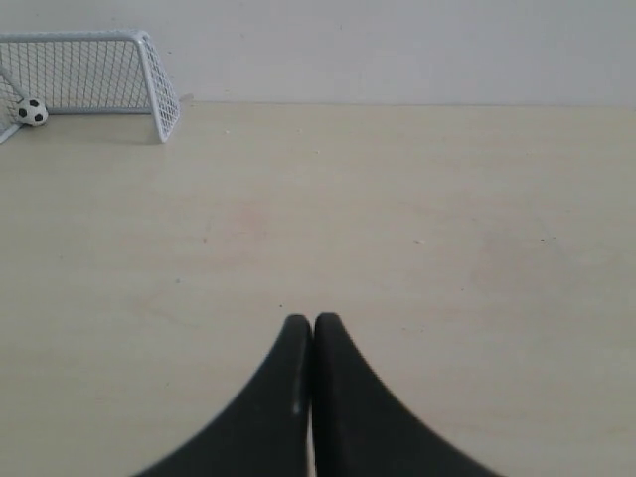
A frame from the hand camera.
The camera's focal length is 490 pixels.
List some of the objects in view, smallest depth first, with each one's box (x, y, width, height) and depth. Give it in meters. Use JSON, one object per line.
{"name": "black and white ball", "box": [17, 98, 32, 29], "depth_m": 0.614}
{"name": "white toy soccer goal", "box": [0, 30, 180, 114], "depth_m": 0.633}

